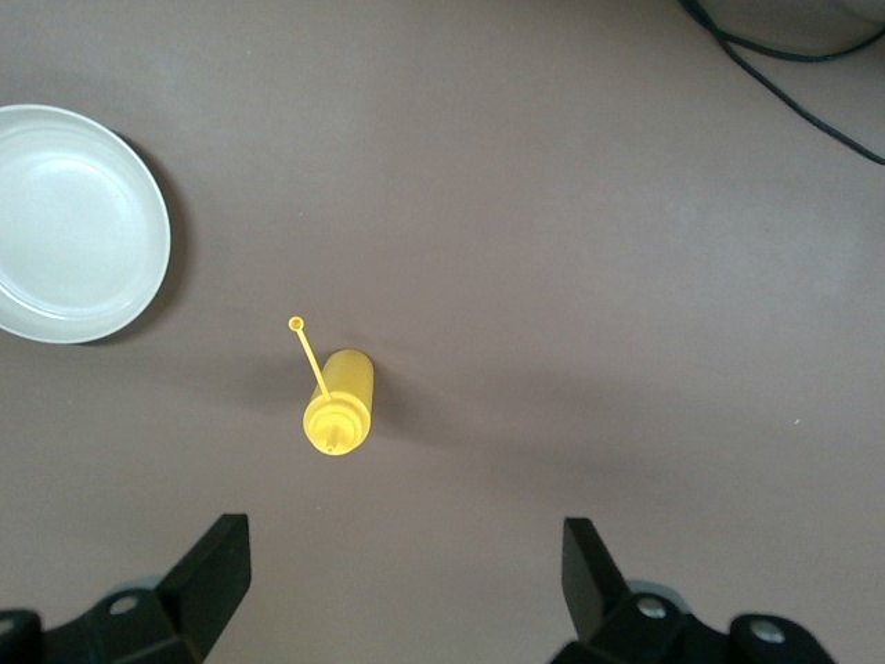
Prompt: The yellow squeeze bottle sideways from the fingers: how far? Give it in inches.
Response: left: 2.5

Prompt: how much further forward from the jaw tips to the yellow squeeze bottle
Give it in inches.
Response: 8.4

